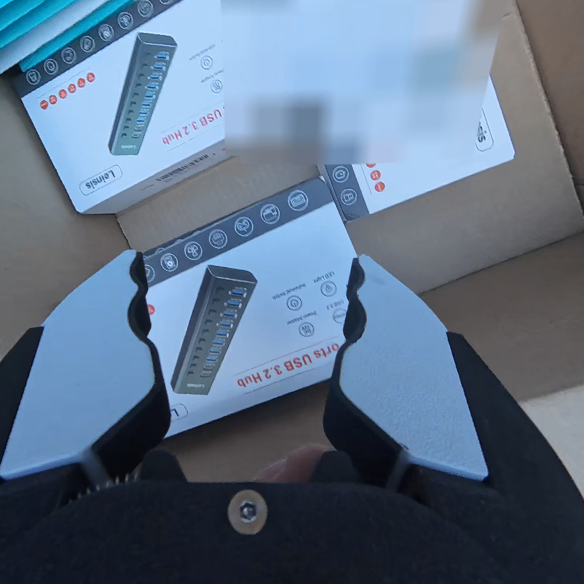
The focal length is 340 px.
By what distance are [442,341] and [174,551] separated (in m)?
0.074

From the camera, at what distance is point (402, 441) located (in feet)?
0.219

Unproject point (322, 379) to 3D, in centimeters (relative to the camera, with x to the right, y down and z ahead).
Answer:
(1.5, 4.9, 19.6)

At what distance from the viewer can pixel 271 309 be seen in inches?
7.37

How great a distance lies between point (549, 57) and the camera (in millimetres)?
254

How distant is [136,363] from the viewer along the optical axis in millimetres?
73

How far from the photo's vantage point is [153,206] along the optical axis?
0.276 metres

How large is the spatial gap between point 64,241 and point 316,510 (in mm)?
243

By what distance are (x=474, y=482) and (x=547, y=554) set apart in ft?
0.037

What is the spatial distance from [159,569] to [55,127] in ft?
0.927

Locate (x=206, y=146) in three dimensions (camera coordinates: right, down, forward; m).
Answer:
(-0.061, -0.102, 0.225)

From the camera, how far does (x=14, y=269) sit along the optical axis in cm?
17.2

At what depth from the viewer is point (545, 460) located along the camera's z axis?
67 mm

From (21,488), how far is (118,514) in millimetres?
19

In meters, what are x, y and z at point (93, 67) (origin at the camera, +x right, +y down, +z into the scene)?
(-0.139, -0.157, 0.212)

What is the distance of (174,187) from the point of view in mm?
270

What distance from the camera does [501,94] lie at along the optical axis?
271 millimetres

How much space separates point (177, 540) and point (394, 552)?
1.16 inches
